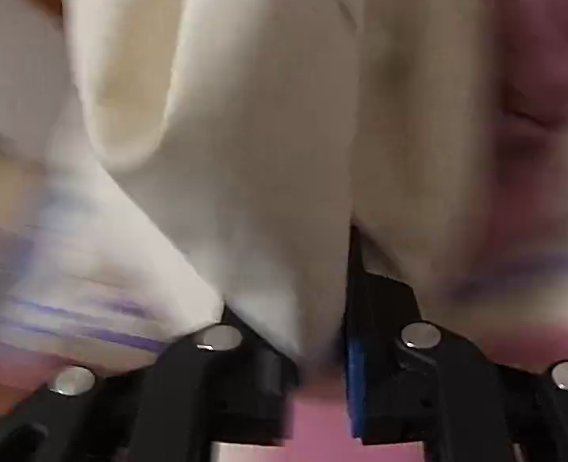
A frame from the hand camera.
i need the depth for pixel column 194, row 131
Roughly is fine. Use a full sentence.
The distance from the camera to pixel column 194, row 131 is 7 centimeters.
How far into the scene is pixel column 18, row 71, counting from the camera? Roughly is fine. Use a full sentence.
Pixel column 18, row 71 lies at roughly 194 centimeters from the camera.
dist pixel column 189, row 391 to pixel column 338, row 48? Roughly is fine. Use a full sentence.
The segment joining pixel column 189, row 391 and pixel column 338, row 48 has a length of 6 centimeters.
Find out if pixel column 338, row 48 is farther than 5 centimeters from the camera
yes
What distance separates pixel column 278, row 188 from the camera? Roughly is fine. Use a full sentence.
The camera sees pixel column 278, row 188 at a depth of 8 centimeters.
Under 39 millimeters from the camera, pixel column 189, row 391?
no
